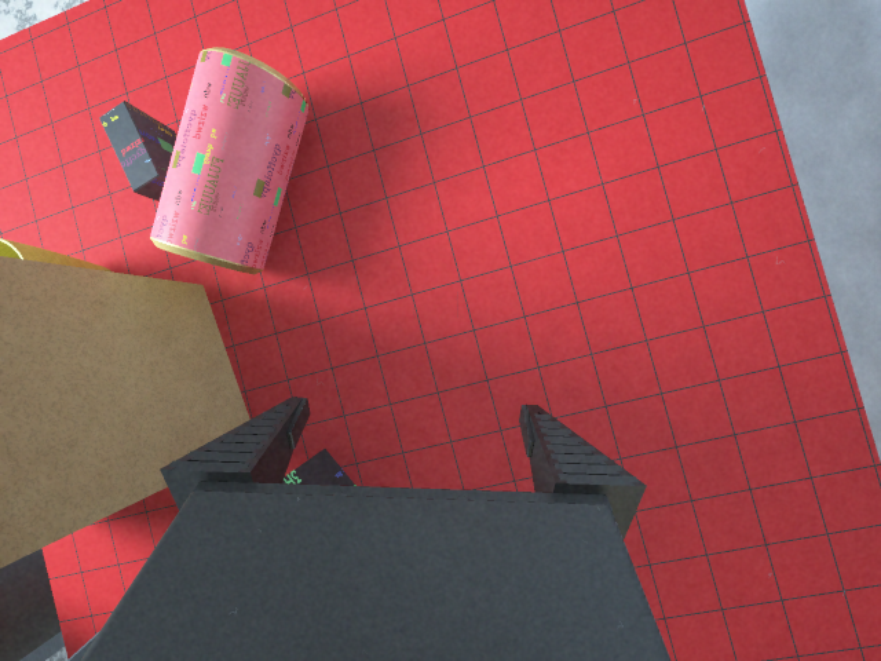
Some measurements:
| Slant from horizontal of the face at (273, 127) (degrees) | 64 |
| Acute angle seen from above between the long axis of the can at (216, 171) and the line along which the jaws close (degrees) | 74 |
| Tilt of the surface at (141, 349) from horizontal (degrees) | 90 |
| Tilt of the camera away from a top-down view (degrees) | 8 |
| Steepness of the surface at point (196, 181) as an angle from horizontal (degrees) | 9 |
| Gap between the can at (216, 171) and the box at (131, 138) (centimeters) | 0.9 |
